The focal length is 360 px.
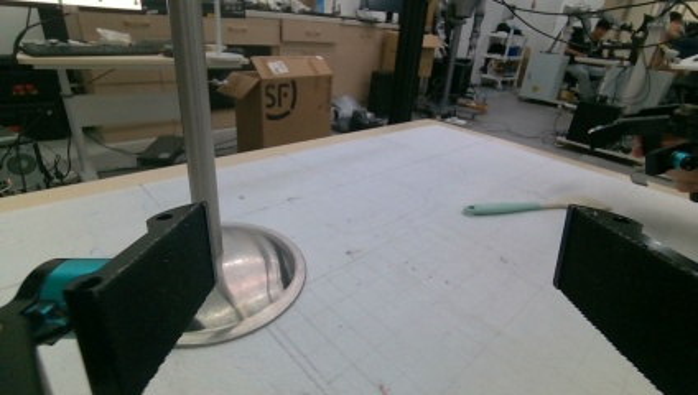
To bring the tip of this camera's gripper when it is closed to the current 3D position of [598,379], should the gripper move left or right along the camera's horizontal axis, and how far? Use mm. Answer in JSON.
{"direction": "right", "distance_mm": 150}

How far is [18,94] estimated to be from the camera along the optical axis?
2036 mm

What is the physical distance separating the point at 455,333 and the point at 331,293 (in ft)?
0.313

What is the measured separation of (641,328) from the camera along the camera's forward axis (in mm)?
68

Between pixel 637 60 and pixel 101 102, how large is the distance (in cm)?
394.1

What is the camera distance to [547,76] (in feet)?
14.170

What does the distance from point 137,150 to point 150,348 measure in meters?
2.553

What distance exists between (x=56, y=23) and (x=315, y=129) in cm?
129.8

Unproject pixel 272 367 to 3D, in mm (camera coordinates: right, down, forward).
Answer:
(-47, 103, 215)

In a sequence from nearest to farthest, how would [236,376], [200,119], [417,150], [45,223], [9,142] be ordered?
[236,376] → [200,119] → [45,223] → [417,150] → [9,142]

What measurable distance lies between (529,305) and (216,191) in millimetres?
260

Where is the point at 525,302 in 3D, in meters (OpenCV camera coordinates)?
(0.144, 0.085, 0.290)

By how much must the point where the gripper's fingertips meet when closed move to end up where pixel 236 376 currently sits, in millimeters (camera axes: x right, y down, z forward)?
(-76, 97, 95)

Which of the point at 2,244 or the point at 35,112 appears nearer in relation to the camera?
the point at 2,244

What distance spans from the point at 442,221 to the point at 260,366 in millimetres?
257

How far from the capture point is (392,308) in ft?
0.888

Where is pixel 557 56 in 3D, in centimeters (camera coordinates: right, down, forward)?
(245.9, -166.8, 419.4)

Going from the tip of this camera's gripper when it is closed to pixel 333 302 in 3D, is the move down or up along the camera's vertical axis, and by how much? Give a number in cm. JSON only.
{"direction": "down", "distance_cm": 7.2}

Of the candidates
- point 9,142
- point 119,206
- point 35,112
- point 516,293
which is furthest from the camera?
point 35,112

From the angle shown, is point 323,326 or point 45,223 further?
point 45,223

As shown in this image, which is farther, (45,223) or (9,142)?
(9,142)

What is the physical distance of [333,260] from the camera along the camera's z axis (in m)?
0.319

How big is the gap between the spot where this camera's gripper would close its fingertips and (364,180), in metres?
0.379

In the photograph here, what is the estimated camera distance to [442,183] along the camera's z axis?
1.661ft

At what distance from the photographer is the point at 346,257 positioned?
12.81 inches

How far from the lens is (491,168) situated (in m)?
0.584

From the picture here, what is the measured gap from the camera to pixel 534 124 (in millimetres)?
3634
